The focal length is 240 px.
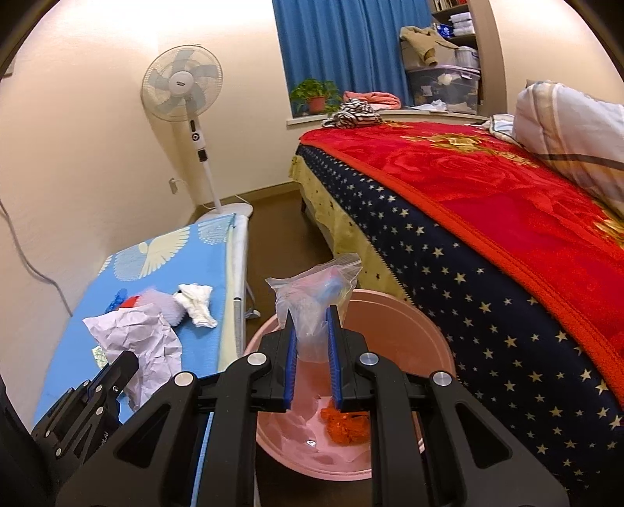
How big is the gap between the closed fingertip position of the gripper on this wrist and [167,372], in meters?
0.14

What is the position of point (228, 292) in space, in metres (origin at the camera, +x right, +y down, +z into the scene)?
(-0.132, 0.058, 0.361)

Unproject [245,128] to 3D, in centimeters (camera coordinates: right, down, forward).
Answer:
(-42.1, -81.4, 133.4)

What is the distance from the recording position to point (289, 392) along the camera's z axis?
0.223 feet

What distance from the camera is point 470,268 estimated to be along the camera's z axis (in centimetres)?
18.6

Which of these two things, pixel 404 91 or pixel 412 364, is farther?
pixel 404 91

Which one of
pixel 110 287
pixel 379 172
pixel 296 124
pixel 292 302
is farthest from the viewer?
pixel 296 124

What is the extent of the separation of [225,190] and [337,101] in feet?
3.71

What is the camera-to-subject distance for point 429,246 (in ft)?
0.80

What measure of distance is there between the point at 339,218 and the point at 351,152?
161mm

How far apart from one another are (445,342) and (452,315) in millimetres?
42

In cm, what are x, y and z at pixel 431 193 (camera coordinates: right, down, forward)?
(15.3, -7.9, 27.0)

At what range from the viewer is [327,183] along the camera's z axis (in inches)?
24.07

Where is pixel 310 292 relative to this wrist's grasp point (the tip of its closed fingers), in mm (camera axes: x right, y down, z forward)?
(-2, -16, 3)

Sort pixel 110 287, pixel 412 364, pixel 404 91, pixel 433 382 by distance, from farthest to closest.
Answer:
pixel 404 91
pixel 110 287
pixel 412 364
pixel 433 382

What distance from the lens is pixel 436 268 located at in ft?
0.77

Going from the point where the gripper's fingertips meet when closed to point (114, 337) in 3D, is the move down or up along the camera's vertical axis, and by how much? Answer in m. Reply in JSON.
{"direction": "down", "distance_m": 0.029}

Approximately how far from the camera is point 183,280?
1.332ft

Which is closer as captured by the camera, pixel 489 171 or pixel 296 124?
pixel 489 171

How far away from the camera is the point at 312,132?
94.8 cm

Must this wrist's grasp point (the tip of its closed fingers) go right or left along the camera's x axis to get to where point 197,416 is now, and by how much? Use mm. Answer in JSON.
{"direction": "left", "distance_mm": 38}

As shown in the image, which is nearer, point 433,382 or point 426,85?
point 433,382

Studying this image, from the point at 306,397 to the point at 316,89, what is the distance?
1.83 meters

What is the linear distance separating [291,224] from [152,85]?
1.11m

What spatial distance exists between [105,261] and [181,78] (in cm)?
90.9

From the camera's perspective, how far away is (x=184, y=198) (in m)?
1.34

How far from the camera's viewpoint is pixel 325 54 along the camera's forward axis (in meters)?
1.60
